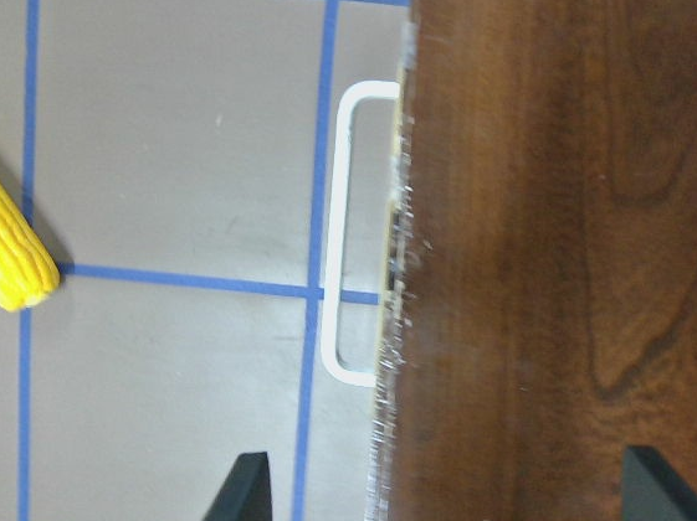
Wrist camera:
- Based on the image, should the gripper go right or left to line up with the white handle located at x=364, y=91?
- Left
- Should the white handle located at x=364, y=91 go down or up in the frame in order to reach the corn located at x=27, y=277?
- Down
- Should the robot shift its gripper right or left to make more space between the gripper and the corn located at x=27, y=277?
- Right
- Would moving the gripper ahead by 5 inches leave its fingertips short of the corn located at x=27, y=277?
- Yep
